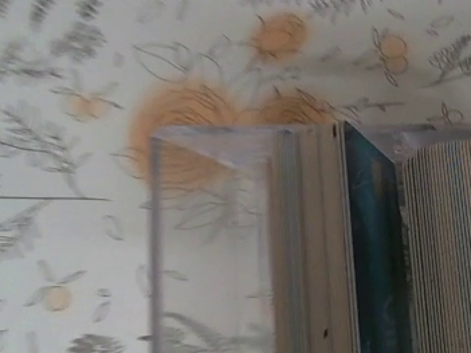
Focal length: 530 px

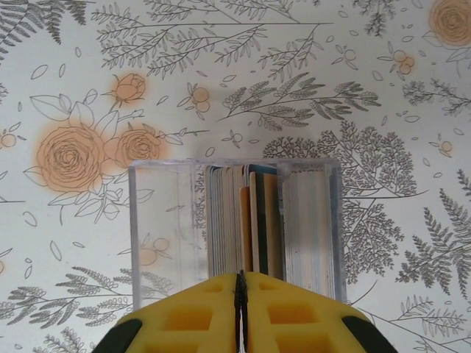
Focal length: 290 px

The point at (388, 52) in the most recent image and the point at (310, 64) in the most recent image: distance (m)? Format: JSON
{"result_m": 0.059}

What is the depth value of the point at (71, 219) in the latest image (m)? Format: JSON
{"result_m": 0.175}

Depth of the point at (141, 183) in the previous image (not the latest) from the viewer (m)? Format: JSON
{"result_m": 0.208}

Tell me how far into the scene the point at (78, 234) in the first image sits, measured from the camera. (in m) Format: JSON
{"result_m": 0.207}

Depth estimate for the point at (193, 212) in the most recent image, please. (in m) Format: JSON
{"result_m": 0.183}

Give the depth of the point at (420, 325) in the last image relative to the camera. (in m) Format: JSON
{"result_m": 0.194}

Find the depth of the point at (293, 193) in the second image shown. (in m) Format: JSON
{"result_m": 0.133}

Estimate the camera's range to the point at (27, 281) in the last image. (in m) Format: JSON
{"result_m": 0.171}

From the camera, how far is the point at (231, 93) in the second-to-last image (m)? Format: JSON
{"result_m": 0.211}

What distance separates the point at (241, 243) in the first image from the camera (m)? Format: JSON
{"result_m": 0.195}

